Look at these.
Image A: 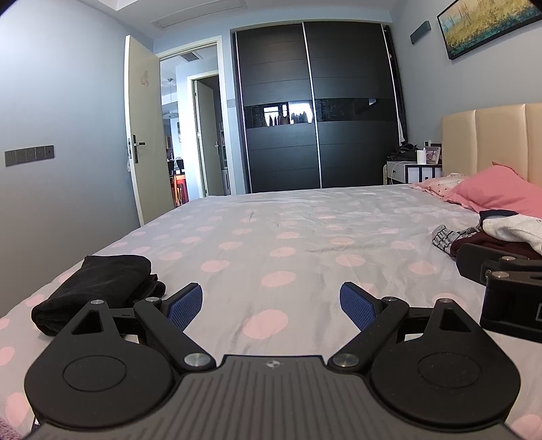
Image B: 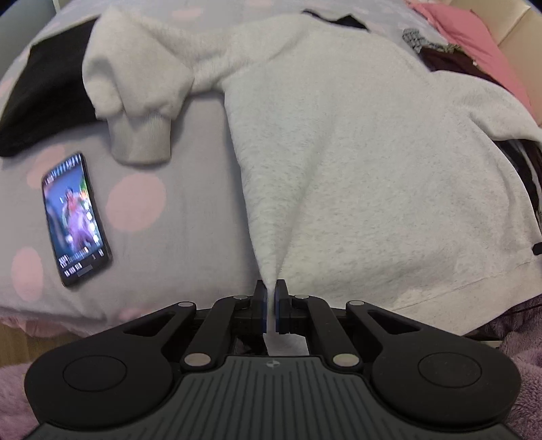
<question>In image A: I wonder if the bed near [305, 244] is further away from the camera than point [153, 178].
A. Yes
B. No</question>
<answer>B</answer>
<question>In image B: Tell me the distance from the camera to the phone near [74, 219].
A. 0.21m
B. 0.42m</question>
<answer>A</answer>
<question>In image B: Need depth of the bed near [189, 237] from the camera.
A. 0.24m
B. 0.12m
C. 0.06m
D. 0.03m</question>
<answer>A</answer>
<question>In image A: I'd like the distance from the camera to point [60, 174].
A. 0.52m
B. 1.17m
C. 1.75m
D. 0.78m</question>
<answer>B</answer>
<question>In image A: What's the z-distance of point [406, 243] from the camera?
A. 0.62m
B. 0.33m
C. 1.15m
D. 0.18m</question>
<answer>A</answer>
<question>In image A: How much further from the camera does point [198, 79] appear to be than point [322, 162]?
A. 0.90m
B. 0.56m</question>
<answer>A</answer>
